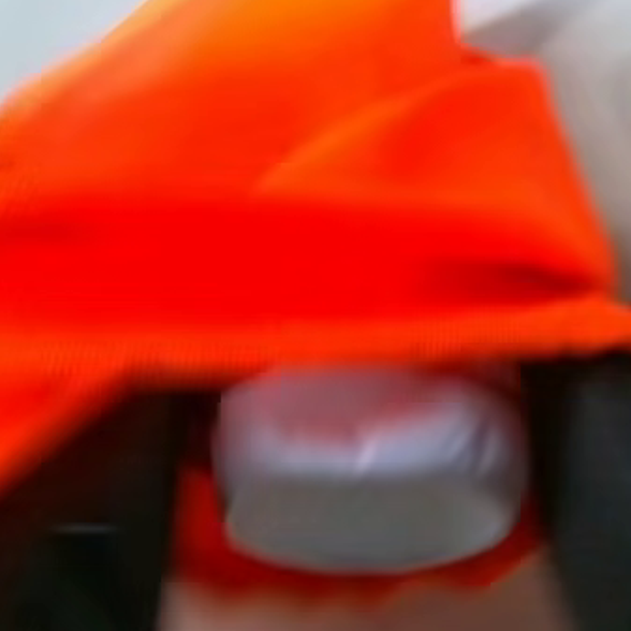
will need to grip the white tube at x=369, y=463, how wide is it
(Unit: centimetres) That'd be about 3.2 cm.
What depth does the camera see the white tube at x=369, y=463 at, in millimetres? Approximately 71 mm.
